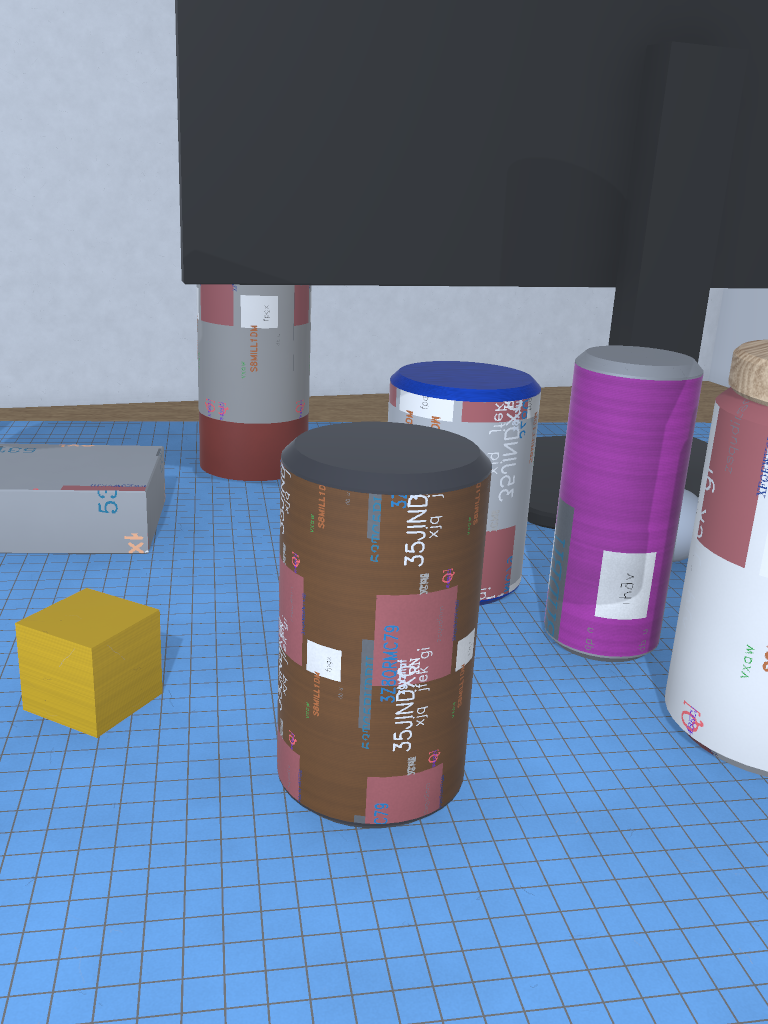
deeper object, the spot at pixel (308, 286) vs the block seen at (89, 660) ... spot at pixel (308, 286)
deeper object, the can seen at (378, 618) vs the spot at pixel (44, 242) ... spot at pixel (44, 242)
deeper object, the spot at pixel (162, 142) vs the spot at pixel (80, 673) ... spot at pixel (162, 142)
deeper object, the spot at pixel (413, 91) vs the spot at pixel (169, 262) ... spot at pixel (169, 262)
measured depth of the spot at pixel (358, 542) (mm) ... 274
